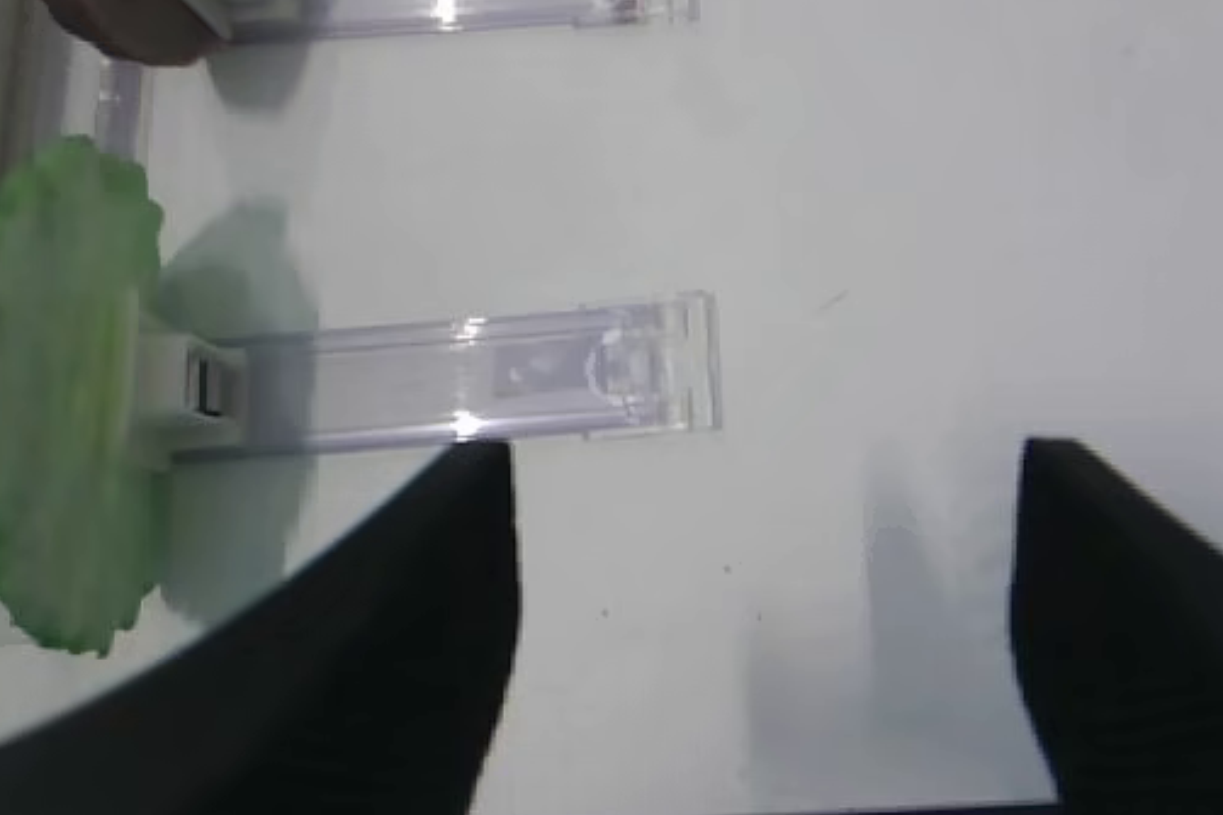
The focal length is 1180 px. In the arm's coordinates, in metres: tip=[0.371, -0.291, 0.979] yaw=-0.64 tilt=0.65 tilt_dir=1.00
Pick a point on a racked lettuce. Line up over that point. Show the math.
Racked lettuce: pixel (62, 385)
Spot straight below the gripper: (794, 569)
Error right in the image: about -0.160 m
Error up in the image: about 0.036 m
Image right, in the arm's axes = (cos(yaw), sin(yaw)) = (cos(-0.64), sin(-0.64)) = (0.802, -0.597)
Image up, in the arm's axes = (-sin(yaw), cos(yaw)) = (0.597, 0.802)
Move = error right * image right + error up * image up = -0.160 * (0.802, -0.597) + 0.036 * (0.597, 0.802) = (-0.107, 0.124) m
Target = tip + move = (0.371, -0.291) + (-0.107, 0.124) = (0.264, -0.167) m
Distance to move = sqrt((-0.107)^2 + 0.124^2) = 0.164 m
Already lined up (within 0.02 m)? 0.164 >= 0.02, so no
